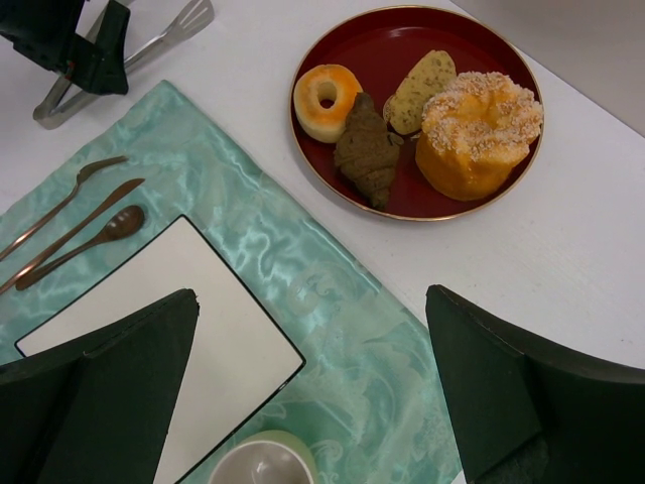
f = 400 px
Operator: camera to the spot at (323, 207) distance pls
Answer in metres. Just the number.
Robot: 0.46
Operator: Locate a red plate and estimate the distance from the camera (metres).
Robot: (373, 51), 0.52 metres
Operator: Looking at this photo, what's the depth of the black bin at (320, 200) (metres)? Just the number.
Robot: No black bin in view.
